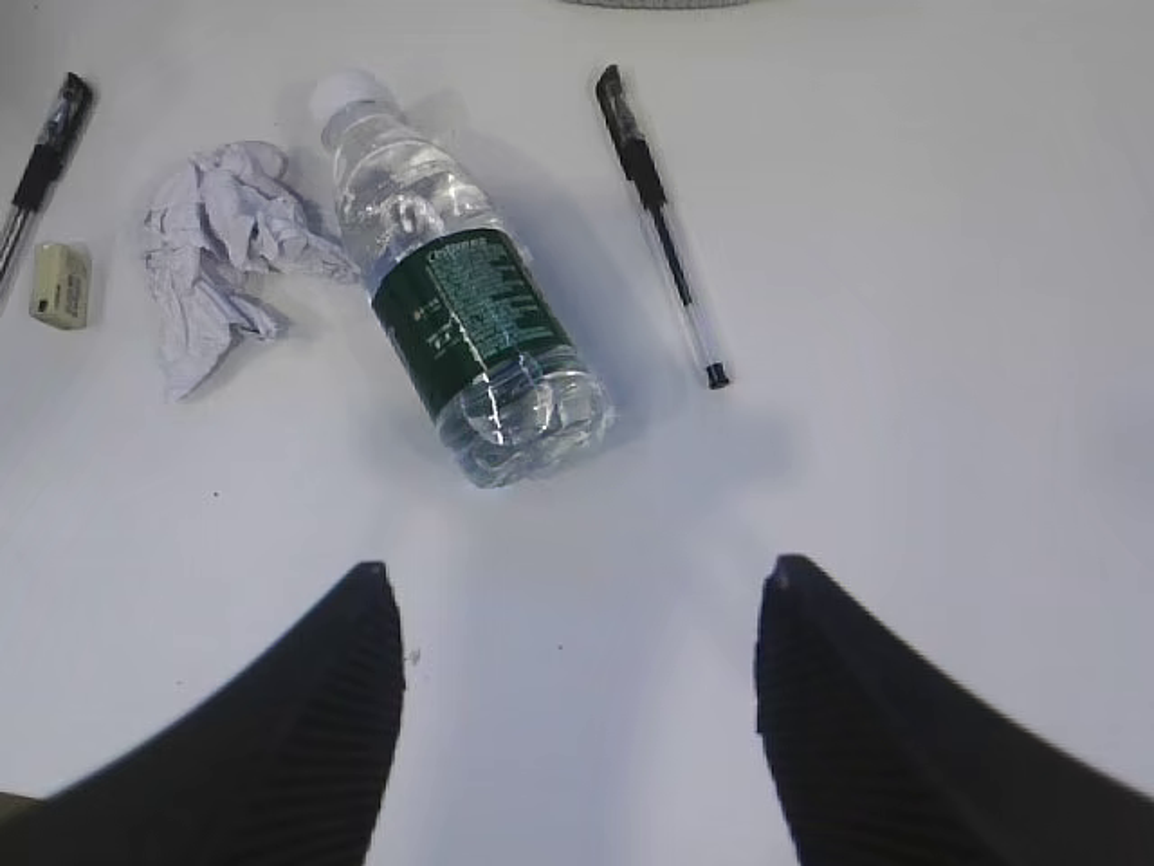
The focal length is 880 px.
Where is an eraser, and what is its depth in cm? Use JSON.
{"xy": [58, 282], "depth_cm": 37.5}
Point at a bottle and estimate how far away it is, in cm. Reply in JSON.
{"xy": [460, 291], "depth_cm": 31.4}
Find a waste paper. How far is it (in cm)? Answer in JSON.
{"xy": [219, 262], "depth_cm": 36.7}
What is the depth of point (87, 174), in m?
0.409
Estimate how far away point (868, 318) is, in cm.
35.7
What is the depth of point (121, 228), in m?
0.400
